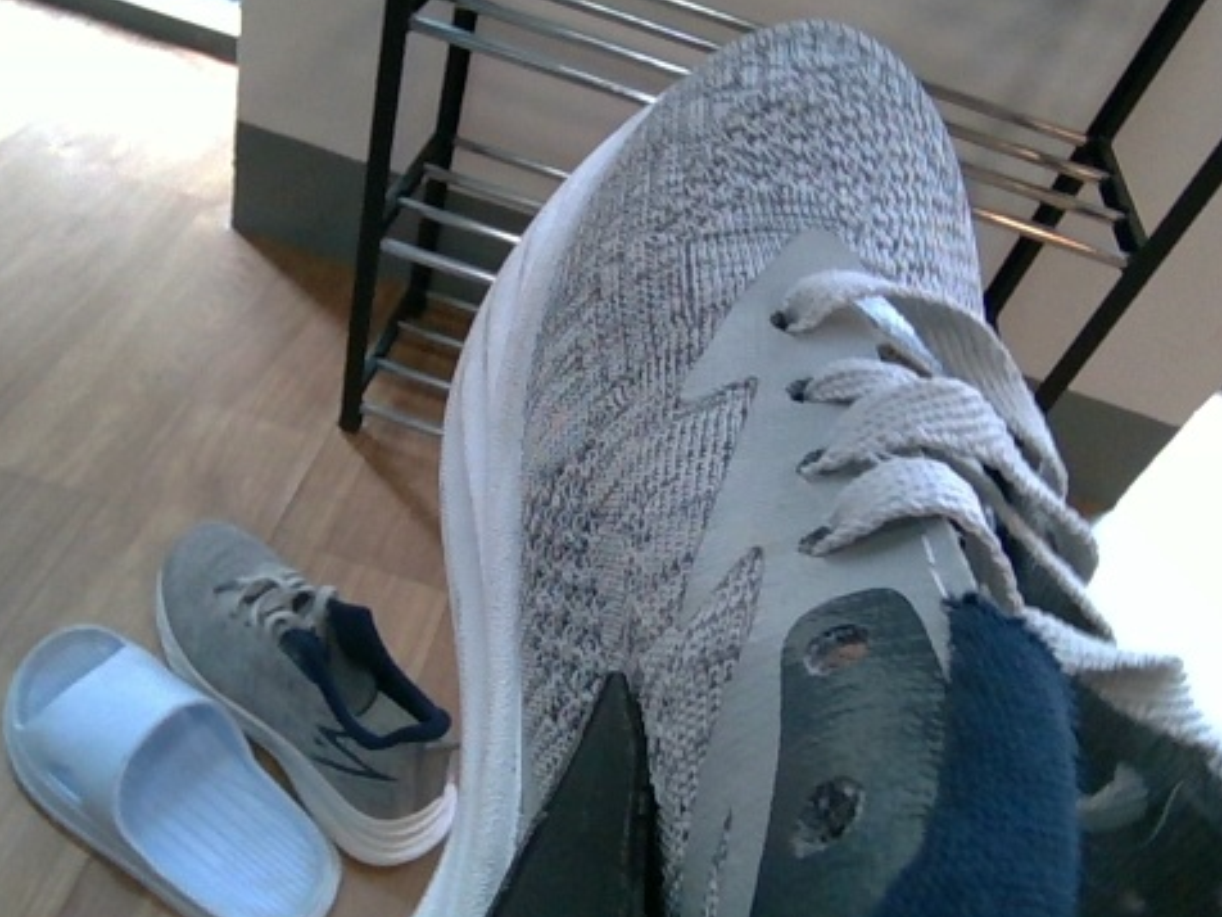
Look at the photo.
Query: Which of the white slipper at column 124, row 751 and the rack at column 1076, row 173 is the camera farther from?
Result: the rack
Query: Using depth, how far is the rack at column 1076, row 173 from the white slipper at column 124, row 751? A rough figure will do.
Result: 75 centimeters
